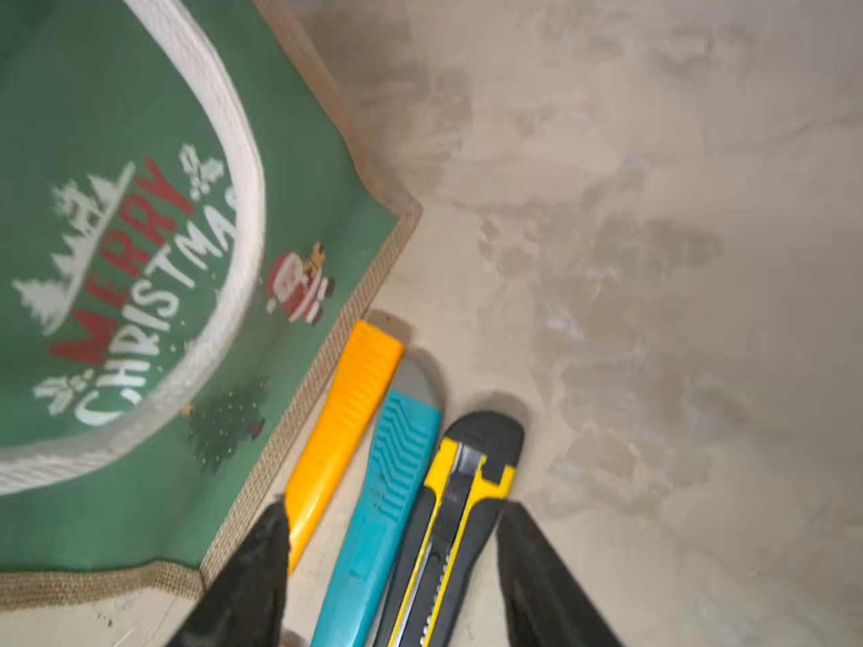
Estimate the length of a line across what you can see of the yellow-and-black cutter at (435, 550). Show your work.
True size ≈ 3.5 cm
Opposite edges: (402, 538), (472, 565)
Size in the image = √((472 - 402)² + (565 - 538)²) = 75 px
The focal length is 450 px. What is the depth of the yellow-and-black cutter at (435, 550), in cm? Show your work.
Distance from the camera = focal length × true size / size in the image = 450 × 3.5 / 75 = 21.0 cm
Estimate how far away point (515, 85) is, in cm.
32.1
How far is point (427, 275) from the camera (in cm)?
28.9
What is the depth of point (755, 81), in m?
0.269
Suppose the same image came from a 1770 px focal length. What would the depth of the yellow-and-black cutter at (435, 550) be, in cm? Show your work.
Distance from the camera = focal length × true size / size in the image = 1770 × 3.5 / 75 = 82.6 cm
